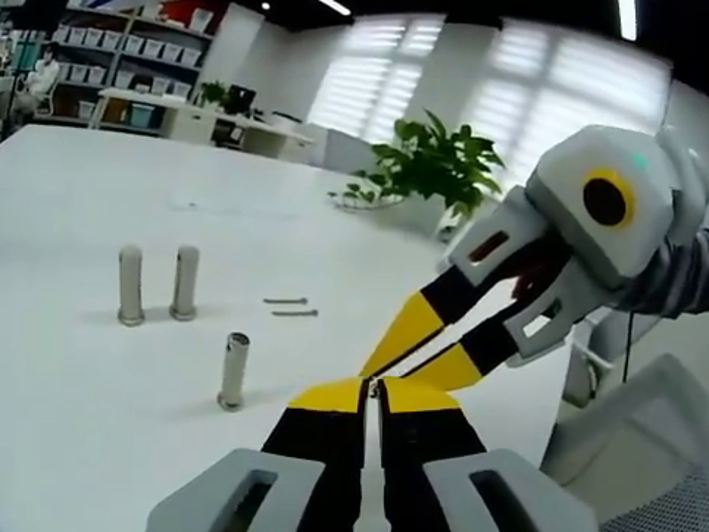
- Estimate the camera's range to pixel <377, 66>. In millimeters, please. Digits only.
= 3285
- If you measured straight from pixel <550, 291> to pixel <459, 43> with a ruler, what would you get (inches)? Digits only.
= 137.0
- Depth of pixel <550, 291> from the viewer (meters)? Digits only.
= 0.135
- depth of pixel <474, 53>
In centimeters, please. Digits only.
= 242.3
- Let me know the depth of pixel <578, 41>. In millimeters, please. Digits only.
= 1701
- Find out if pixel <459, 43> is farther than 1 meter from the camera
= Yep
